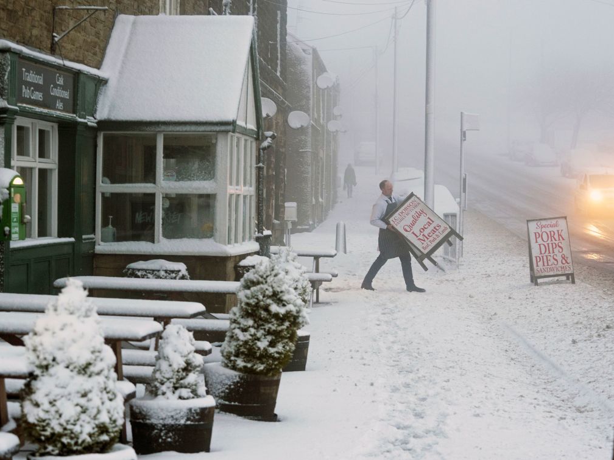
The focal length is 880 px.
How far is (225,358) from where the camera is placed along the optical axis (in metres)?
6.79

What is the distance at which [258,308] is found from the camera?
6.69 m

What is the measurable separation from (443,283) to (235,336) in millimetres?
11049

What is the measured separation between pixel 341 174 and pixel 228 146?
62846 mm

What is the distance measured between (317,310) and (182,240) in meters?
2.63

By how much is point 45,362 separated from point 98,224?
7.48 metres

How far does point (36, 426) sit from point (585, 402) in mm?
5466

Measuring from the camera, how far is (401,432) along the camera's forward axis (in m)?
6.40

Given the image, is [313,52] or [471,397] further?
[313,52]

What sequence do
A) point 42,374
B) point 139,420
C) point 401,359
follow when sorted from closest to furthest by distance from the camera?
point 42,374 → point 139,420 → point 401,359

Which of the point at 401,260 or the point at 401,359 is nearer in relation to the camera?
the point at 401,359

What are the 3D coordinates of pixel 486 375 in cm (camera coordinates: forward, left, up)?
(889, -182, -147)

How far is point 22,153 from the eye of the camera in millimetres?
9770

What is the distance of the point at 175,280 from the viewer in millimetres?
9564

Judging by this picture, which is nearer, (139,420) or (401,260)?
(139,420)

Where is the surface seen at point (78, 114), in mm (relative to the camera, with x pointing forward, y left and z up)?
(10644, 2768, 1404)

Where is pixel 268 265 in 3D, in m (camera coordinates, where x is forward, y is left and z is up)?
(6.89, 0.30, -0.28)

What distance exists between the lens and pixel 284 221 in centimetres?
2422

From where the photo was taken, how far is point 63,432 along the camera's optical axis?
13.3 ft

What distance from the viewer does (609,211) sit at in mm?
32547

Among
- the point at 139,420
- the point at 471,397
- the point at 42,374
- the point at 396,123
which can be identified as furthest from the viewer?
the point at 396,123

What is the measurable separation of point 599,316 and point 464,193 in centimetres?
884

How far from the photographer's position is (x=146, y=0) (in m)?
13.0
